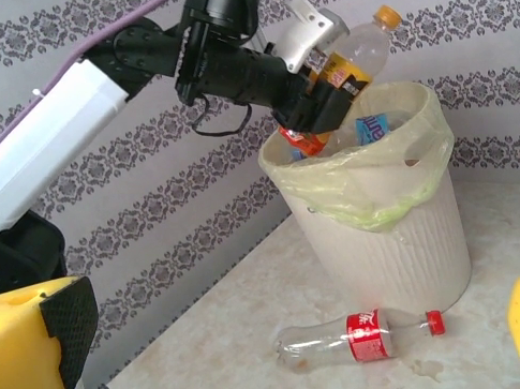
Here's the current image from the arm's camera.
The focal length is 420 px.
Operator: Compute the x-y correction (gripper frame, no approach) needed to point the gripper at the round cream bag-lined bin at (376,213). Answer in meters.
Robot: Shift 0.097 metres right and 0.240 metres down.
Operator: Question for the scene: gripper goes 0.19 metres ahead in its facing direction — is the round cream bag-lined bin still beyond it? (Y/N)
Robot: Y
